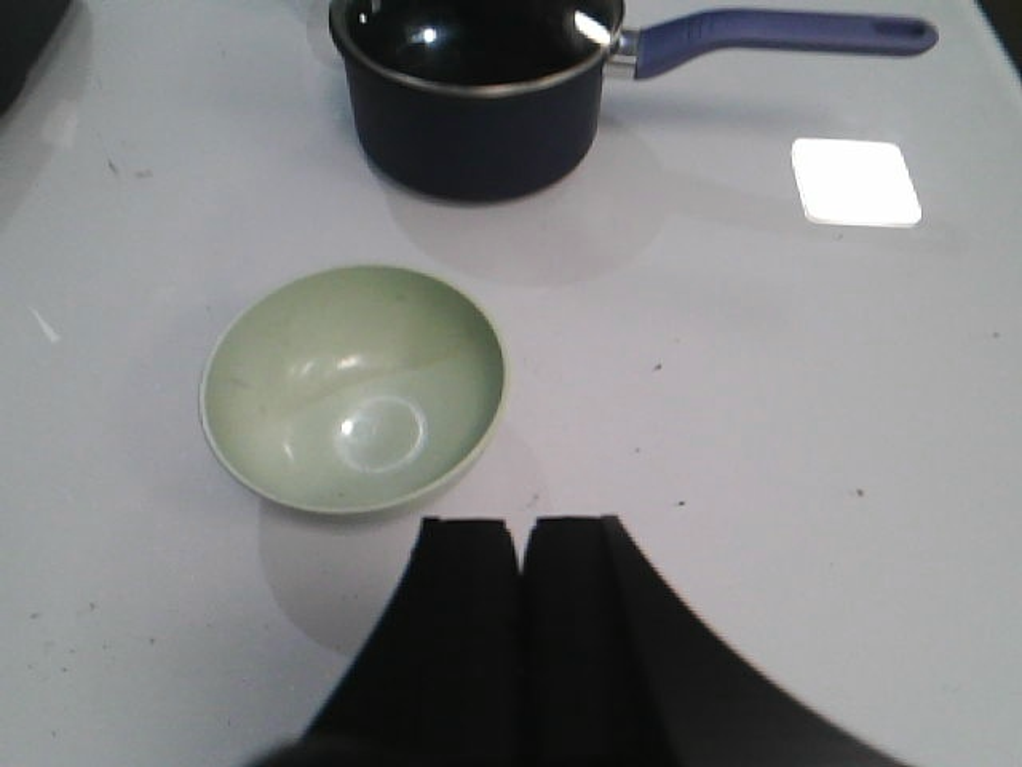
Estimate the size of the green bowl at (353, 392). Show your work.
Physical size ≈ 13.5 cm
Edge pixels: (202, 404), (505, 374)
Size in the image = sqrt((505 - 202)^2 + (404 - 374)^2) = 304 px
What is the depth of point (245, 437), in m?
0.373
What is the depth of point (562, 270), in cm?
46.6
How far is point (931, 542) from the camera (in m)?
0.373
